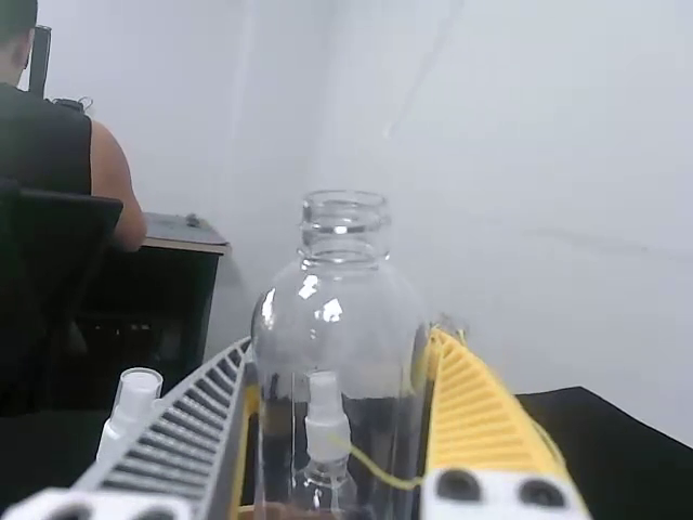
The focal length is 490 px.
Input: Is the gap between the camera and the dark cabinet at <164, 282> smaller than 3 meters? Return a boolean.
Output: true
Input: The white wall at <520, 164> vs pixel <453, 113>, which is nearer the lens?
Output: white wall at <520, 164>
Input: Ranking pixel <188, 281> and pixel <645, 186> by distance from the camera, which comes out farther?
Output: pixel <188, 281>
Input: How far into the scene is pixel <221, 198>, counting from the camera? (in metres) Roughly is fine. Just the number.
Output: 2.0
Input: Would you say pixel <303, 398> lies more than 0.07 meters from where the camera is? Return a boolean.
Output: true
